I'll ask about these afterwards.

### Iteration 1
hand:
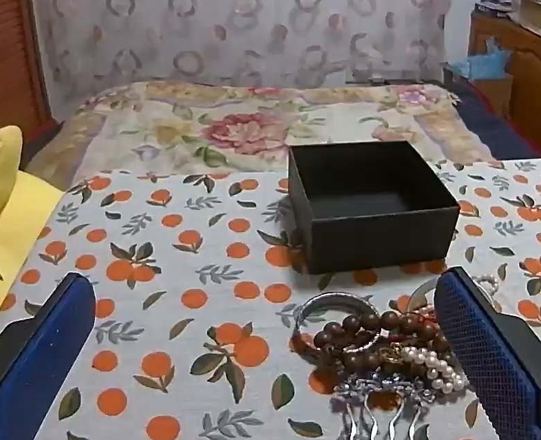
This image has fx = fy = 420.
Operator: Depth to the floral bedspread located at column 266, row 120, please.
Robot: Maybe 129.4 centimetres.
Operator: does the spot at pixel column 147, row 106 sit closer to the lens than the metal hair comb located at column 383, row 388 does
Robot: No.

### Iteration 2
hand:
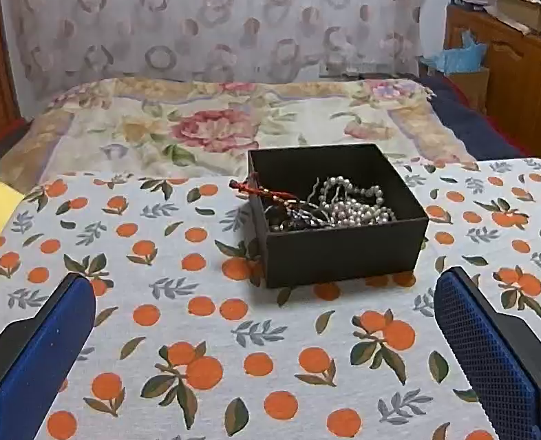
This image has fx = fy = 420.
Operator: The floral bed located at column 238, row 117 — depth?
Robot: 126.4 centimetres or so.
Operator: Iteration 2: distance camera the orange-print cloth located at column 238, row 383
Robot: 26.3 centimetres or so.
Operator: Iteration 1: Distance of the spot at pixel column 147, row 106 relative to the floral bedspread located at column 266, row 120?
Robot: Best guess: 39.2 centimetres.
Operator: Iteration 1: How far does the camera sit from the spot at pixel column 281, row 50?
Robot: 208.0 centimetres or so.
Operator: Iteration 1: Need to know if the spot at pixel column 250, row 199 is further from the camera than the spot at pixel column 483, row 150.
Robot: No.
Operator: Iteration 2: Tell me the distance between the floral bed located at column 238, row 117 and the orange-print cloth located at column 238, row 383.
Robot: Roughly 108.8 centimetres.
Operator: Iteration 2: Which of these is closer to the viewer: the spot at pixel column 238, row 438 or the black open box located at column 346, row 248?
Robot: The spot at pixel column 238, row 438.
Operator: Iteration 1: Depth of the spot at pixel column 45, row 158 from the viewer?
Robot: The spot at pixel column 45, row 158 sits about 98.9 centimetres away.
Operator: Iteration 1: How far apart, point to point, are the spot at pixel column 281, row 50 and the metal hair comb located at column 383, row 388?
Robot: I get 208.2 centimetres.
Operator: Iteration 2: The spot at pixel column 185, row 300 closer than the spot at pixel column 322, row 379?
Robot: No.
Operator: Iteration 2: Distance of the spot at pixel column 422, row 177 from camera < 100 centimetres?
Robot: Yes.
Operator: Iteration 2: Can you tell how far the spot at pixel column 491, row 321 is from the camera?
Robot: Its depth is about 8.6 centimetres.
